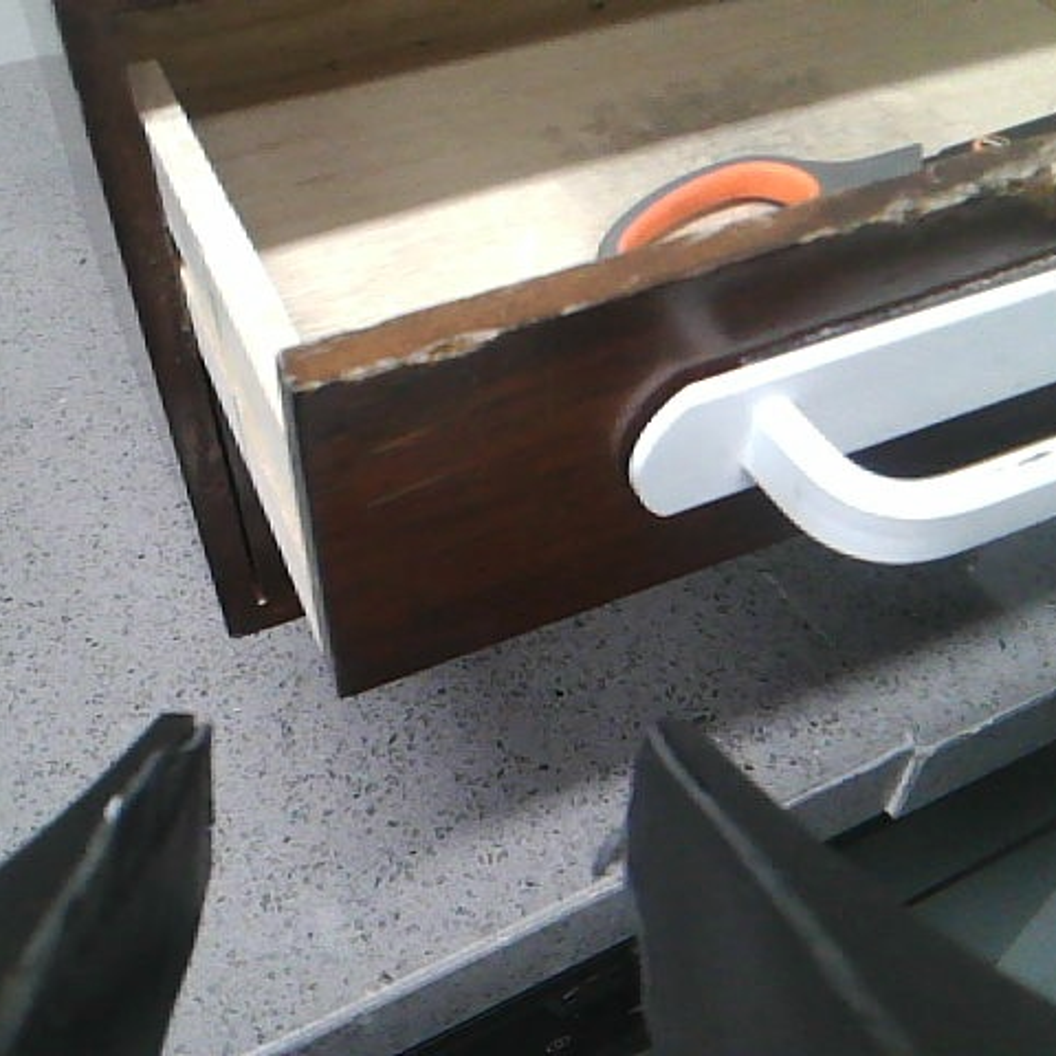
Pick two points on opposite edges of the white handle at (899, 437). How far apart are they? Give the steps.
Physical span: about 4.1 cm
Endpoints: (865, 328), (936, 554)
Span in the image = sqrt((936 - 865)^2 + (554 - 328)^2) = 237 px
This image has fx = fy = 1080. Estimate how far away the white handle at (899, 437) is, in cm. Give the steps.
Distance = focal length * physical span / span in the image = 1080 * 4.1 / 237 = 18.7 cm
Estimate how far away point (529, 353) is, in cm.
16.7
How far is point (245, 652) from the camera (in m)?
0.35
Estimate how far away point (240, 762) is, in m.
0.32
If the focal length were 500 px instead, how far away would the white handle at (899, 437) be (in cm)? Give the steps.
Distance = focal length * physical span / span in the image = 500 * 4.1 / 237 = 8.6 cm
